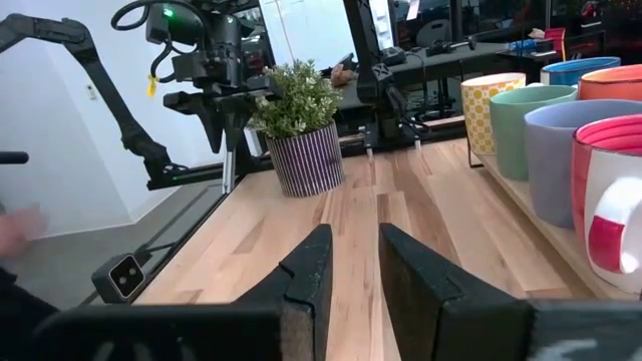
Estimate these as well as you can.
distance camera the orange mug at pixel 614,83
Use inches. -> It's about 12.7 in away.
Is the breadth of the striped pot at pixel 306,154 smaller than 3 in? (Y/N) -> N
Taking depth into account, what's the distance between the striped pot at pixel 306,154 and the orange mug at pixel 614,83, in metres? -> Approximately 0.410 m.
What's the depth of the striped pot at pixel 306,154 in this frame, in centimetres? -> That's 56.9 cm.
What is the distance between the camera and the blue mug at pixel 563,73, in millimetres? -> About 434 mm.
